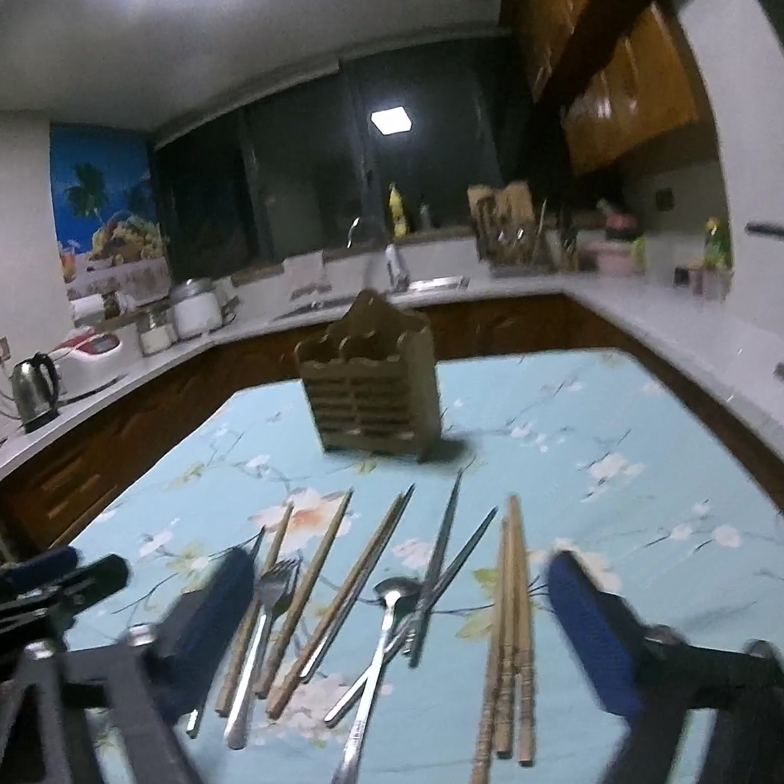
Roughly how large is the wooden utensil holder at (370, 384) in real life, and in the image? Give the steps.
True size ≈ 18.6 cm
Edge pixels: (358, 295), (375, 451)
Size in pixels = √((375 − 358)² + (451 − 295)²) = 157 px
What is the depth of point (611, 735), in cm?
14.4
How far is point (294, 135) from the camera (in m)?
1.73
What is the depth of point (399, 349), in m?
0.39
